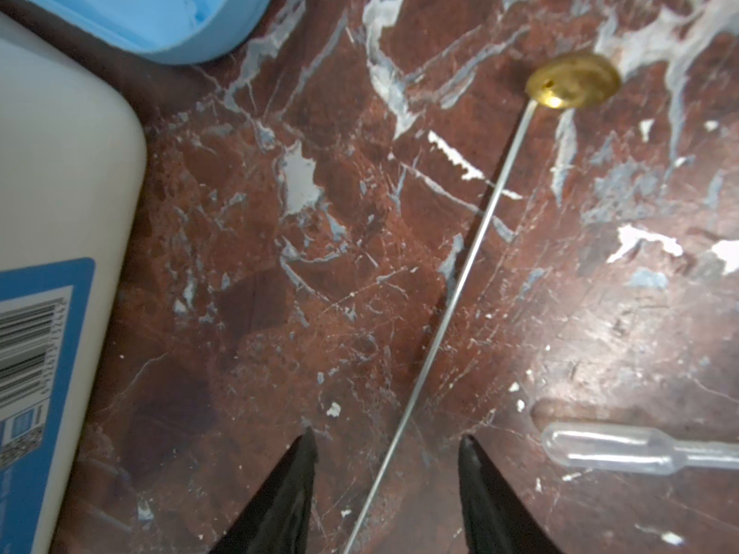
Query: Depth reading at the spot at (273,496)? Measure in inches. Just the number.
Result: 2.8
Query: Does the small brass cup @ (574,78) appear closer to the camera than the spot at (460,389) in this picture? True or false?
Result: true
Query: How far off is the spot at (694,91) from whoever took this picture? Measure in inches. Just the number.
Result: 2.8
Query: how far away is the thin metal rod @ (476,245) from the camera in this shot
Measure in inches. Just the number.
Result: 3.5
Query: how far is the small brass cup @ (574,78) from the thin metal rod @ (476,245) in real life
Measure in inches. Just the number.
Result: 1.7
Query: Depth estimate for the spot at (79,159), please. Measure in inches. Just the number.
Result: 3.7
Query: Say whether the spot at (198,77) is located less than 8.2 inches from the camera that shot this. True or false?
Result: true
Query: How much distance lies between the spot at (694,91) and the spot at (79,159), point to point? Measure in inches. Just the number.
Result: 6.5
